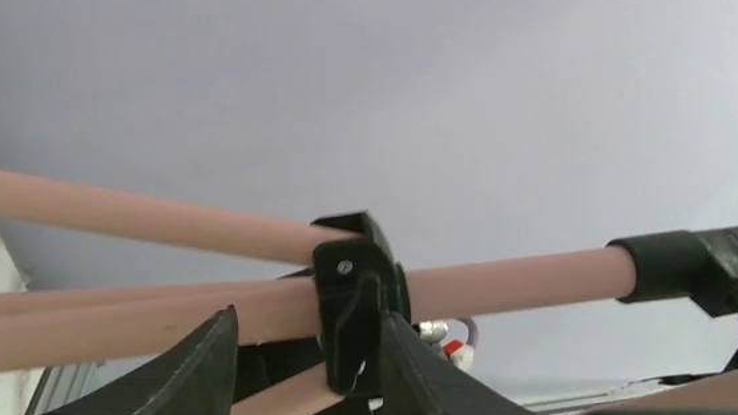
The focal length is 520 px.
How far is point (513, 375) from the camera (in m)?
0.795
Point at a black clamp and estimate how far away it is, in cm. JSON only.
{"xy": [359, 281], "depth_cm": 15.8}
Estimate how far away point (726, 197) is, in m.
0.630
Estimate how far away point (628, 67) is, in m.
0.513
